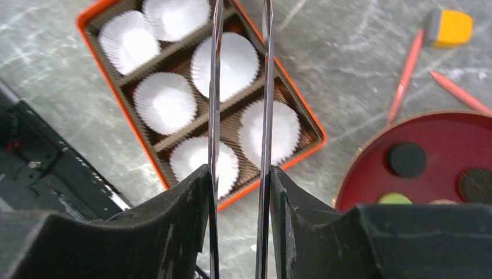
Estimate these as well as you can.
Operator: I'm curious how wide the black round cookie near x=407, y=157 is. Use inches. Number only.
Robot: 1.9
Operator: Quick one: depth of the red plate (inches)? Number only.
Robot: 13.0
